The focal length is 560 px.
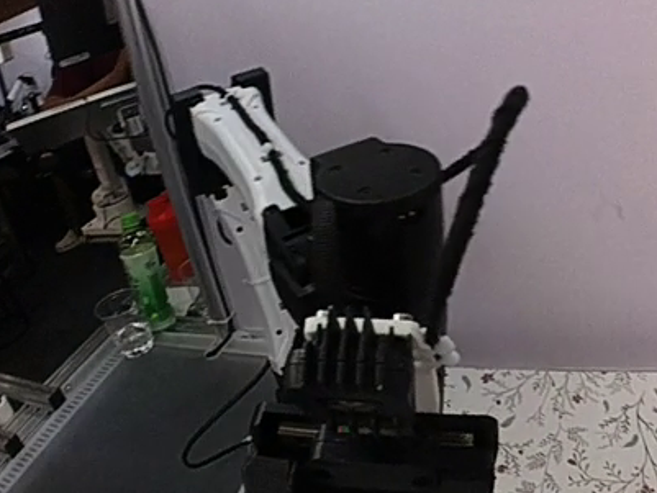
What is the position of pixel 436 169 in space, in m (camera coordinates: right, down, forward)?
(0.047, -0.033, 0.238)

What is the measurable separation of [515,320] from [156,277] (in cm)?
58.3

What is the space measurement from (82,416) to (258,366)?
28.6 centimetres

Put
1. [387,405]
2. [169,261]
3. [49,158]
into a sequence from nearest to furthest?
[387,405], [169,261], [49,158]

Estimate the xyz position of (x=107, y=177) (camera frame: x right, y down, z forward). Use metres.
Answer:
(-0.553, -0.172, 1.318)

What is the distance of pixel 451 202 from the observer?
26.12 inches

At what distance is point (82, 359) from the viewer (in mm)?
912

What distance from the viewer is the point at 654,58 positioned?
51.4 cm

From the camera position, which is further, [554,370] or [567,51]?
[554,370]

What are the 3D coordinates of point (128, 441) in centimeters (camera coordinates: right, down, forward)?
(-27.7, 27.0, 71.0)

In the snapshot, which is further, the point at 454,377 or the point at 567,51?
the point at 454,377

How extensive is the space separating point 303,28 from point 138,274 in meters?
0.50

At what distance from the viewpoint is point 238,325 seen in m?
0.89

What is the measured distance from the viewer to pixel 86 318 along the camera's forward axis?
101.21 inches

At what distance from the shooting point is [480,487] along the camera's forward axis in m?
0.19

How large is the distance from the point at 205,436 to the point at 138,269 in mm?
334

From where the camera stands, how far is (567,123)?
587mm

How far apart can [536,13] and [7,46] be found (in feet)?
12.27

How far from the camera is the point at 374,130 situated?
67.3cm

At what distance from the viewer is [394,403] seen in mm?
151

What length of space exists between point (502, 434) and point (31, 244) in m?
3.58

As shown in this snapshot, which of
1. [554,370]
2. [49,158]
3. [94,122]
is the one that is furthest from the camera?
[49,158]

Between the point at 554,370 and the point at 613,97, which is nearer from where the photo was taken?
the point at 613,97
